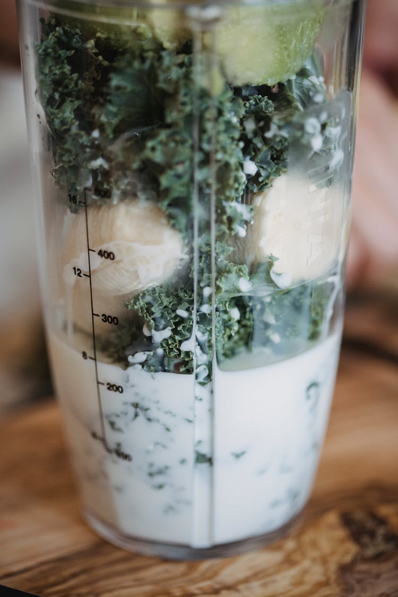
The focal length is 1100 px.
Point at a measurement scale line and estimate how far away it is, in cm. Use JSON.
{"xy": [93, 328], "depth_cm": 31.1}
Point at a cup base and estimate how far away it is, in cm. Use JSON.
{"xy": [185, 549], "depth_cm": 33.7}
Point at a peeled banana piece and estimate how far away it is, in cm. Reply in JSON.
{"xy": [115, 257], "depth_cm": 29.6}
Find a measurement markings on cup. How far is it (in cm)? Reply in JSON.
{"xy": [110, 321], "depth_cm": 30.5}
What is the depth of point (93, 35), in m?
0.28
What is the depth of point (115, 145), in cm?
28.5
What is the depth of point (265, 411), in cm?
31.8
